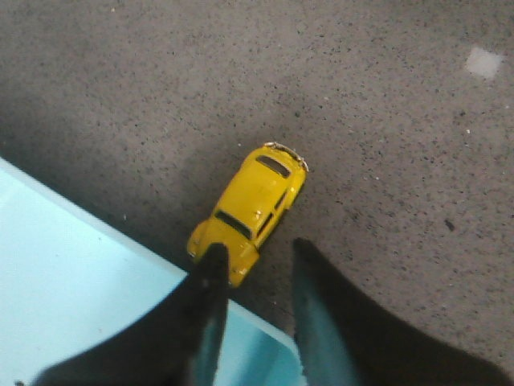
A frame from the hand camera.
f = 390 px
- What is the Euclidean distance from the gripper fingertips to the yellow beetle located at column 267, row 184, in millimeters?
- About 149 millimeters straight-line.
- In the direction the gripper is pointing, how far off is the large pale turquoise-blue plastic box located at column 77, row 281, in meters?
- 0.140 meters.
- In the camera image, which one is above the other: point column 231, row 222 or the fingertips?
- Point column 231, row 222 appears above the fingertips in the camera image.
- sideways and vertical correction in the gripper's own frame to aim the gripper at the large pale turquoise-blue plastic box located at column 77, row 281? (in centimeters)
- It's 12.3 centimeters to the left and 9.4 centimeters down.
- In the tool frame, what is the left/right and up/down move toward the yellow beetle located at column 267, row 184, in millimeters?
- To center the yellow beetle located at column 267, row 184 on the tool axis, the gripper moves 9 millimeters to the right and 25 millimeters down.
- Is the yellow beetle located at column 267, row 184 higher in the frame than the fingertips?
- Yes.
